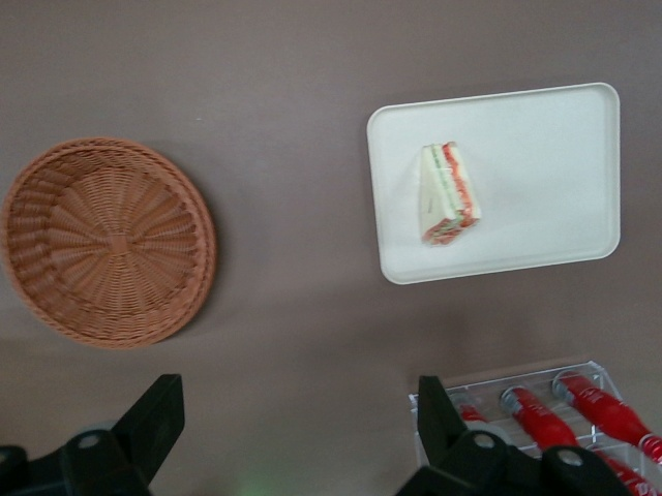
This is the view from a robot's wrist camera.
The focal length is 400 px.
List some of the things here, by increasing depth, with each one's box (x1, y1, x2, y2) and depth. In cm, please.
red bottle: [552, 371, 662, 464]; 53.5 cm
red bottle: [501, 386, 578, 451]; 54.0 cm
brown wicker basket: [2, 137, 216, 348]; 58.1 cm
white rectangular tray: [367, 83, 620, 284]; 60.2 cm
clear plastic bin: [410, 362, 662, 489]; 65.4 cm

